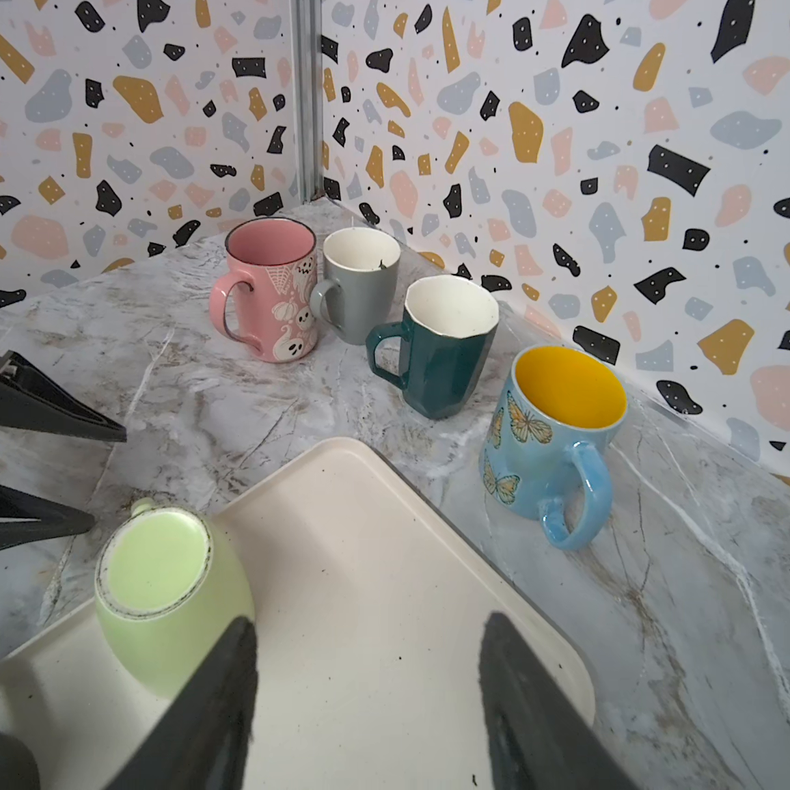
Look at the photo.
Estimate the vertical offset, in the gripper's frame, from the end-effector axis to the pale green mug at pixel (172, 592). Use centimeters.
down by 10.8
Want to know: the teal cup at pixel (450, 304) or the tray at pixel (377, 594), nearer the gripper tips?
tray
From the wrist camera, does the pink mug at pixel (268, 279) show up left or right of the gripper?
left
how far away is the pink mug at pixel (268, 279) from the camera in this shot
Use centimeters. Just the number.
42.1
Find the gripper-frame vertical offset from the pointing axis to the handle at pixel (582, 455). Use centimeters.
down by 9.7
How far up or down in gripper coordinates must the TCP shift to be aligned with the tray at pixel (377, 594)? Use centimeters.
down by 19.9
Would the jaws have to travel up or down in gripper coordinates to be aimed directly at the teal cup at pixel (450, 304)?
down
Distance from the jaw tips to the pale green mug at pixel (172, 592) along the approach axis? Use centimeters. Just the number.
10.1
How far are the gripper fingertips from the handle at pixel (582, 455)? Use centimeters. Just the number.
26.0
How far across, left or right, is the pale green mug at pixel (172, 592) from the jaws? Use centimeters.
left by 9.7
